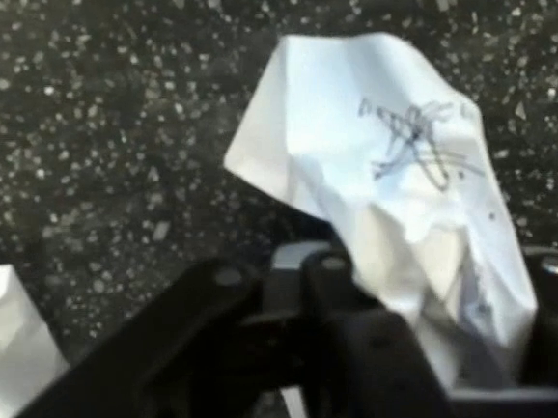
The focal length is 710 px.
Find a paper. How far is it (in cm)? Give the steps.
Pixel: (358, 144)
Edges: (351, 256), (481, 126)
Span in the image = √((481 - 351)² + (256 - 126)²) = 184 px
True span ≈ 3.5 cm
Distance from the camera = focal length × true span / span in the image = 710 × 3.5 / 184 = 13.5 cm
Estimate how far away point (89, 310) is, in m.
0.182
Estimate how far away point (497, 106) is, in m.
0.169
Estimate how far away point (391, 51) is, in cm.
14.4
